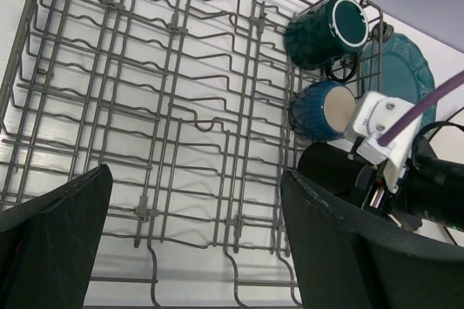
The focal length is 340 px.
<question>What is the distance between the camera and the teal plate at pixel x=407, y=80?
Options: 64 centimeters | 36 centimeters</question>
<answer>64 centimeters</answer>
<question>What's the minimum gripper opening that fits around the dark green mug at pixel x=326, y=33?
Options: 8 centimeters | 5 centimeters</question>
<answer>8 centimeters</answer>
<question>need distance the dark green mug at pixel x=326, y=33 to the teal plate at pixel x=407, y=80
Options: 14 centimeters | 29 centimeters</question>
<answer>29 centimeters</answer>
<question>Need depth of the dark green mug at pixel x=326, y=33 from the camera.
Options: 95 centimeters | 45 centimeters</question>
<answer>45 centimeters</answer>
